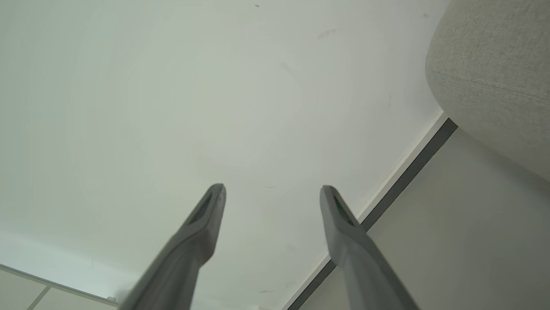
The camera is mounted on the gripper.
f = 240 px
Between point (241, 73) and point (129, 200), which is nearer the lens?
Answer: point (241, 73)
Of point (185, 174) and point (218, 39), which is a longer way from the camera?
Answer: point (185, 174)
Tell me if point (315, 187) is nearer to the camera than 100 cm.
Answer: yes
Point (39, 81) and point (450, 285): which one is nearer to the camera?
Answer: point (450, 285)
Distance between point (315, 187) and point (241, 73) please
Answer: 38.2 cm
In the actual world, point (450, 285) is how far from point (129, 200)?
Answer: 90.0 cm
